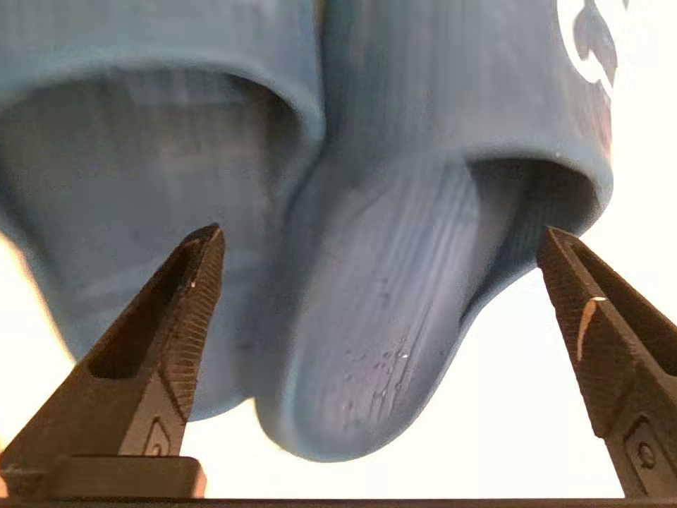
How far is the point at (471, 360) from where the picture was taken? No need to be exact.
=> About 30cm.
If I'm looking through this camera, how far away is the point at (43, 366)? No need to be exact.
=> About 23cm.
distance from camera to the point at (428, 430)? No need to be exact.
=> About 32cm.
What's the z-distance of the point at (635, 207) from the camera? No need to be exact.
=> About 29cm.
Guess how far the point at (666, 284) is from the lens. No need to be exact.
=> About 32cm.
